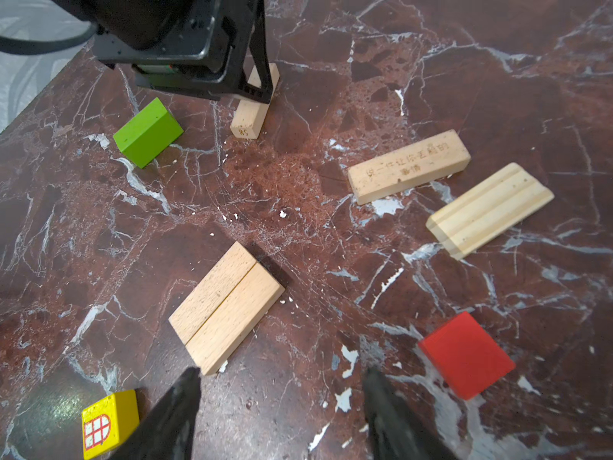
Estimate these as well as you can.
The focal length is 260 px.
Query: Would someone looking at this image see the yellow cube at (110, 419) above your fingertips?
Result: No.
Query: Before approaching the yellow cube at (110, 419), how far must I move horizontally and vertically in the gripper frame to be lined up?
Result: Move the gripper 11.2 centimetres left and 9.7 centimetres down.
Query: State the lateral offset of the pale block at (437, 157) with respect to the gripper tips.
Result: Maybe 11.2 centimetres right.
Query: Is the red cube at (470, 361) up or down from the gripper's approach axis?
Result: For pointing at the red cube at (470, 361), the required vertical shift in the gripper frame is down.
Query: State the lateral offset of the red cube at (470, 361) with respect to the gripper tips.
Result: Maybe 10.1 centimetres right.
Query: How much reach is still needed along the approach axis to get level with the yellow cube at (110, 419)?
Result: Approximately 4.3 centimetres.
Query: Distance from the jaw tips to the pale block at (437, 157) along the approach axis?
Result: About 11.8 centimetres.
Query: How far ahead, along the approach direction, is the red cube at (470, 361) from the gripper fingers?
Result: Looks like 2.9 centimetres.
